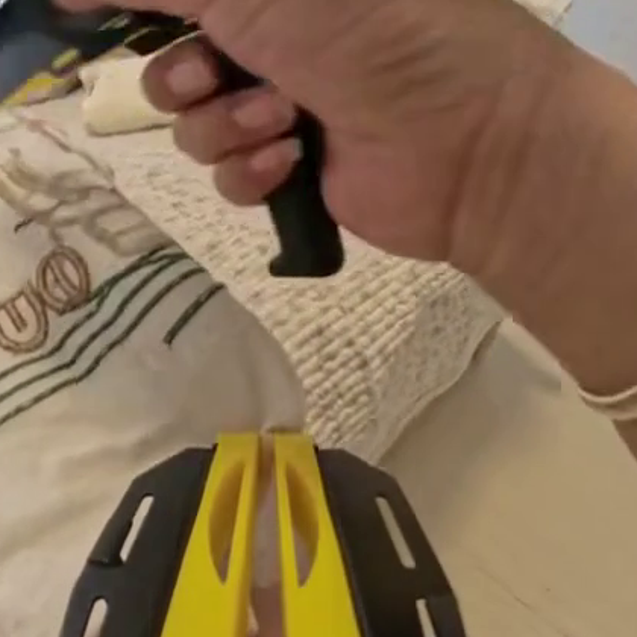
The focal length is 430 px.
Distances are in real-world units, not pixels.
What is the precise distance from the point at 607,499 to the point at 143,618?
4.063 feet

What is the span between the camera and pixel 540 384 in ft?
3.881

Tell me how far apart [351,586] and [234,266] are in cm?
28.7

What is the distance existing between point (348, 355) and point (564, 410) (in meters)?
1.088

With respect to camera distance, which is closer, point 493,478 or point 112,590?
point 112,590

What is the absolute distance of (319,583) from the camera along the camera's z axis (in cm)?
6.9

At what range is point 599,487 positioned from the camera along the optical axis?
37.16 inches

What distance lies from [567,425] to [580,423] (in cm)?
4.9

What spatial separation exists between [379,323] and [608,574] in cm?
96.8

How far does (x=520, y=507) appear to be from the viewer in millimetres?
885

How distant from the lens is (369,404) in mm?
328

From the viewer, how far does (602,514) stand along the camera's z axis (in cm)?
88.4

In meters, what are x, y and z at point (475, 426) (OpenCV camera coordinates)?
(0.411, 0.263, 1.046)

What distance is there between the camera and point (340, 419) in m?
0.306

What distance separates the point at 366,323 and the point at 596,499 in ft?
3.300

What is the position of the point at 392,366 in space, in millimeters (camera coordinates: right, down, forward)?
(60, 37, 345)

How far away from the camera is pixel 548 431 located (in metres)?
1.060

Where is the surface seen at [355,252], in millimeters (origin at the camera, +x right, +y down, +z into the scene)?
(32, -58, 374)

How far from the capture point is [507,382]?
1.171 m
